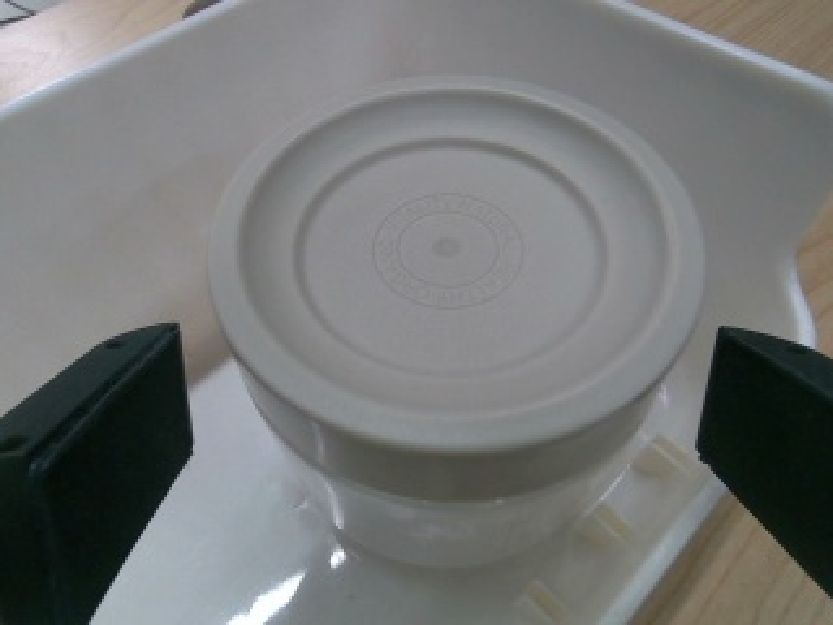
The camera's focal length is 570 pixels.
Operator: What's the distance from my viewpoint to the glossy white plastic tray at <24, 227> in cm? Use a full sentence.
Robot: The camera sees the glossy white plastic tray at <24, 227> at a depth of 12.7 centimetres.
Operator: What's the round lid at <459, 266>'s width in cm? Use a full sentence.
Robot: The breadth of the round lid at <459, 266> is about 7.5 centimetres.
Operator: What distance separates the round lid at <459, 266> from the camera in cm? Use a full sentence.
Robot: From where the picture was taken, the round lid at <459, 266> is about 9.3 centimetres away.
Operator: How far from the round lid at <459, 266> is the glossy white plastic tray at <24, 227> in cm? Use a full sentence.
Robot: The estimated distance from the round lid at <459, 266> to the glossy white plastic tray at <24, 227> is 10.1 centimetres.
